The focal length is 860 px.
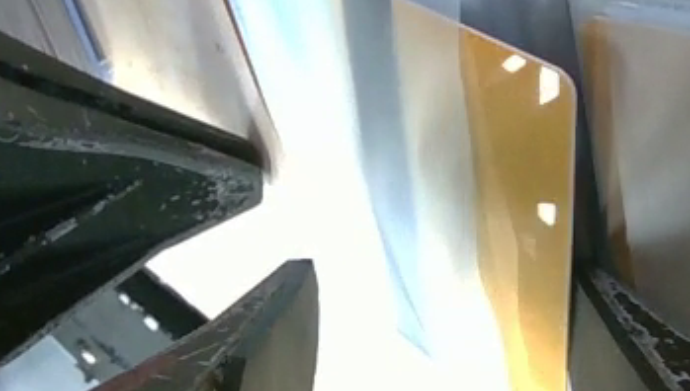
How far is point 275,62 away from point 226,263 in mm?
109

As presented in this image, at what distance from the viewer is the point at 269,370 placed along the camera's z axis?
10.7cm

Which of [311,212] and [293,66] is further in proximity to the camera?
[311,212]

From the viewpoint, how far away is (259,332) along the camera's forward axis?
0.108 metres

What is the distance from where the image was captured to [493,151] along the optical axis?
0.140 meters

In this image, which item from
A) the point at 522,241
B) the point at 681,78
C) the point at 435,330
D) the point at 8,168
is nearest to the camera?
the point at 681,78

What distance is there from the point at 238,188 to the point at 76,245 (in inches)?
1.51

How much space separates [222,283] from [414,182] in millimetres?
140

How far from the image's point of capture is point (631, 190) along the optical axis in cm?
13.0

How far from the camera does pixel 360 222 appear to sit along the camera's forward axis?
0.195 meters

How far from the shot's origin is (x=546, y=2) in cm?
12.2

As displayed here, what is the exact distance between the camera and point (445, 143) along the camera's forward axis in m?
0.150

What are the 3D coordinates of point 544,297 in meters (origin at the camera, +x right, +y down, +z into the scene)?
(0.036, 0.018, 0.151)

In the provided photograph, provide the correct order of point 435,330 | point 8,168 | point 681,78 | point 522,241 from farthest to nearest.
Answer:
point 435,330 → point 8,168 → point 522,241 → point 681,78

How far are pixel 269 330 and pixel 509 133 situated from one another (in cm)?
5.1

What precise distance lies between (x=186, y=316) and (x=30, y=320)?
0.525 ft

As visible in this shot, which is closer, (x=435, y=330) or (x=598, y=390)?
(x=598, y=390)

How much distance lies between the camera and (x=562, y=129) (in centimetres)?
12.5

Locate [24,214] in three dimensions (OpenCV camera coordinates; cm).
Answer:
(-6.4, 0.4, 18.3)

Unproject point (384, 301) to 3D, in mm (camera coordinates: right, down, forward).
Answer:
(10, 25, 209)

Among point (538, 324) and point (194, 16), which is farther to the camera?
point (194, 16)

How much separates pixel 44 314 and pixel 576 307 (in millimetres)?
118

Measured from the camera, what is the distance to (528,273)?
5.98 inches
